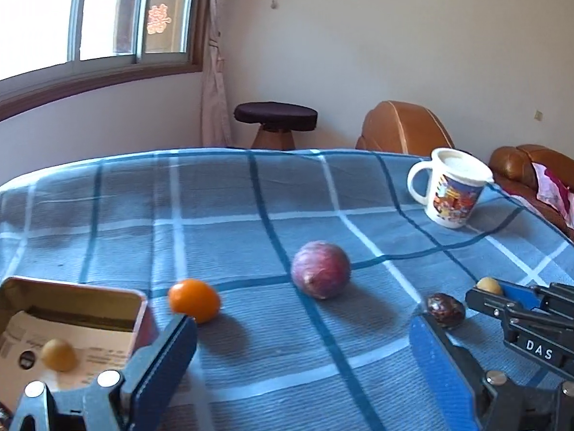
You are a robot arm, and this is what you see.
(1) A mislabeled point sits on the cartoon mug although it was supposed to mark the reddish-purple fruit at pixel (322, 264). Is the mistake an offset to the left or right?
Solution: right
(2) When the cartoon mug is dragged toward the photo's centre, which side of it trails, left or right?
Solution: right
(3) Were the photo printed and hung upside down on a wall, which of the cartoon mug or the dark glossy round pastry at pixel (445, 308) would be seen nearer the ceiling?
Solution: the dark glossy round pastry
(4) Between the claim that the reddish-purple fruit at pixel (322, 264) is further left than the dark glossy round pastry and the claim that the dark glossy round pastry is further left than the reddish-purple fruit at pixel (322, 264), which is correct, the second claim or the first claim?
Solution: the first claim
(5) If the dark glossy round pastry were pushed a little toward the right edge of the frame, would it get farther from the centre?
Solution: yes
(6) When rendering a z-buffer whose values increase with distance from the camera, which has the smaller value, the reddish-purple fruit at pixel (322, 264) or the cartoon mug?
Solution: the reddish-purple fruit
